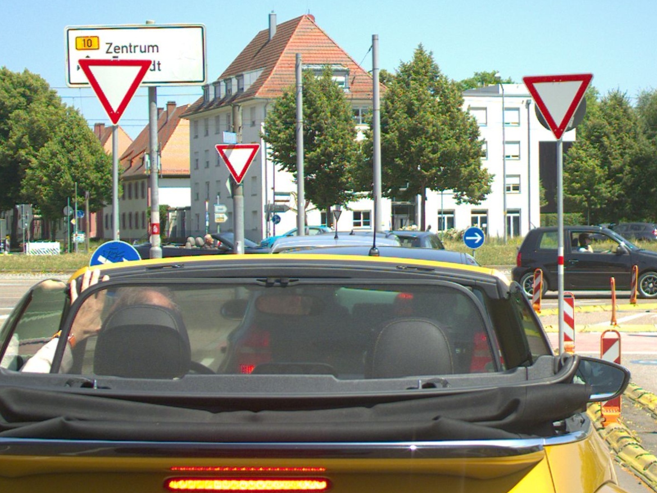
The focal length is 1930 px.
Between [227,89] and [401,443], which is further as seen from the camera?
[227,89]

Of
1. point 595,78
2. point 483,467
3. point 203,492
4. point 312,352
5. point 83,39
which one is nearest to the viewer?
point 203,492

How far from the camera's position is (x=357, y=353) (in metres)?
4.65

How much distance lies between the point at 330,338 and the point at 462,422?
956 millimetres

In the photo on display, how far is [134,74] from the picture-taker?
2143cm

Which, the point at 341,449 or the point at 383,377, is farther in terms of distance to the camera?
the point at 383,377

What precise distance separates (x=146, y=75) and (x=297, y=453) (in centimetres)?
1803

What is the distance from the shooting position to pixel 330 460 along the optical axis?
142 inches

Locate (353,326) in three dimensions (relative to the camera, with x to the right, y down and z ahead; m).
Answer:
(0.06, 0.19, 4.64)

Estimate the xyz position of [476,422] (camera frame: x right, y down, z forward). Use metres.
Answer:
(0.29, 0.34, 3.77)

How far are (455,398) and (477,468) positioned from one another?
923 mm

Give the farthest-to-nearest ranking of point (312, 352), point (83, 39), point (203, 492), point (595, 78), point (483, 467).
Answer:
point (83, 39) → point (595, 78) → point (312, 352) → point (483, 467) → point (203, 492)

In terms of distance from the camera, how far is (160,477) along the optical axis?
348cm

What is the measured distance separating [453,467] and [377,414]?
29cm

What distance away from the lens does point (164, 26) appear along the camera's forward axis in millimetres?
25541

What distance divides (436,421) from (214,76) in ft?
72.6

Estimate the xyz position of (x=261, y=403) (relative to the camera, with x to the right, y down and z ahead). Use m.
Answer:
(-0.14, 0.32, 3.94)

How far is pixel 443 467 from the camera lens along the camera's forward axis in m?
3.64

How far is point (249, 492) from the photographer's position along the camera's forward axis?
333 centimetres

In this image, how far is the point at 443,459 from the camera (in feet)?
12.0

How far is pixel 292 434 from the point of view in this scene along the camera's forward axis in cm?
370

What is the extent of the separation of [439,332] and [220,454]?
3.65 ft

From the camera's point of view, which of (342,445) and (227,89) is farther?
(227,89)
